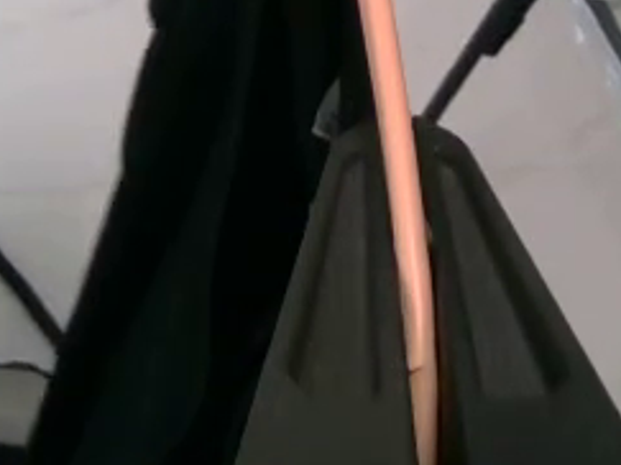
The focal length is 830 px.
**Question:** Say which is nearer to the lens: the point at x=19, y=44 or the point at x=47, y=282.
**Answer:** The point at x=47, y=282.

**Question:** Is the point at x=428, y=75 more distant from the camera than 300 cm? True or false?
**Answer:** False.

**Question:** Between the point at x=540, y=103 and the point at x=54, y=47, which is further from where the shot was taken?
**Answer:** The point at x=540, y=103.

**Question:** How far back from the lens is the point at x=581, y=21?
**Answer:** 179 cm.

**Question:** How much distance lies between the point at x=19, y=44 and the point at x=540, y=103, point to point?
**Answer:** 100 cm.

**Question:** Determine the distance from the point at x=581, y=21 to the point at x=47, y=282.
**Answer:** 127 cm.

**Question:** Let me know the depth of the point at x=583, y=100.
**Answer:** 171 cm.

**Question:** Can you measure the point at x=54, y=47 to the point at x=428, y=75?
**Answer:** 70 cm.

